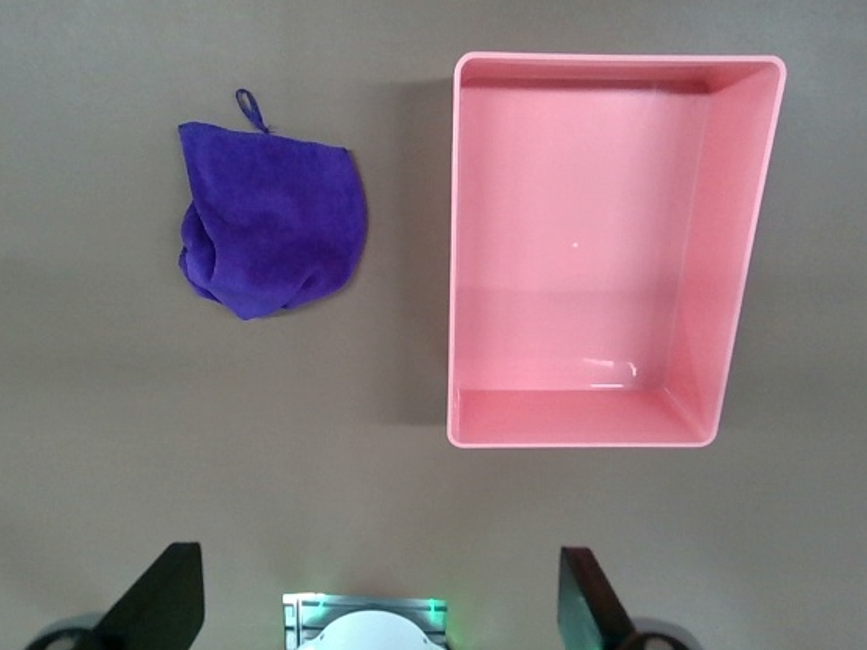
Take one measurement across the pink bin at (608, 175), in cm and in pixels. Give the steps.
Physical span ≈ 25.4 cm
Edges: (452, 248), (749, 253)
Span in the image = sqrt((749 - 452)^2 + (253 - 248)^2) = 297 px
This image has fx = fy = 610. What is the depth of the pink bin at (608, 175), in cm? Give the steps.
Depth = focal length * physical span / span in the image = 610 * 25.4 / 297 = 52.2 cm
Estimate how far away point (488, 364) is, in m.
0.618
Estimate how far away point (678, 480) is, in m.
0.665
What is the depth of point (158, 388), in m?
0.625
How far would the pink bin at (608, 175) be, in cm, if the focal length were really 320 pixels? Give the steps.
Depth = focal length * physical span / span in the image = 320 * 25.4 / 297 = 27.4 cm
